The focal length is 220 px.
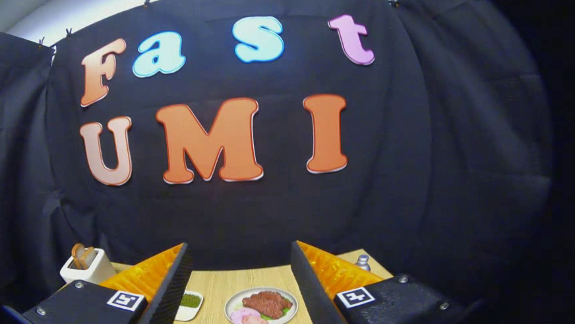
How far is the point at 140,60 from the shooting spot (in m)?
0.574

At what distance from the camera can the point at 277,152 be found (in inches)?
27.79

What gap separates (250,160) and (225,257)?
460mm

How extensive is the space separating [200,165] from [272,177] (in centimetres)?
24.4

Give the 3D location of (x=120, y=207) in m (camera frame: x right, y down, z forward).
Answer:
(-0.664, 0.224, 0.668)

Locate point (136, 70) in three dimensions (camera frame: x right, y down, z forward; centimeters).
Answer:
(-53.3, -39.0, 57.9)

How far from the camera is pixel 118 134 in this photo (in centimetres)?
61.1

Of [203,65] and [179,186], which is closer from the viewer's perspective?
[203,65]

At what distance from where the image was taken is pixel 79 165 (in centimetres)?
60.6

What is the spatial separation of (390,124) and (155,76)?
88.6cm

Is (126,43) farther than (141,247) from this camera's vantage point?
No

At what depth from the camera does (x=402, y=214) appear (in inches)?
33.20

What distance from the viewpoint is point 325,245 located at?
2.671ft

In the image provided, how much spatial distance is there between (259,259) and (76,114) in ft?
3.455

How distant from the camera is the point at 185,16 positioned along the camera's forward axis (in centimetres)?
57.0

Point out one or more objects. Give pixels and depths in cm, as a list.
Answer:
- small shaker (363, 261): 46.4 cm
- round plate (262, 308): 45.9 cm

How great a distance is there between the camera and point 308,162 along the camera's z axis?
72.9cm

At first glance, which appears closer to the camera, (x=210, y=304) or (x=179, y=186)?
(x=210, y=304)
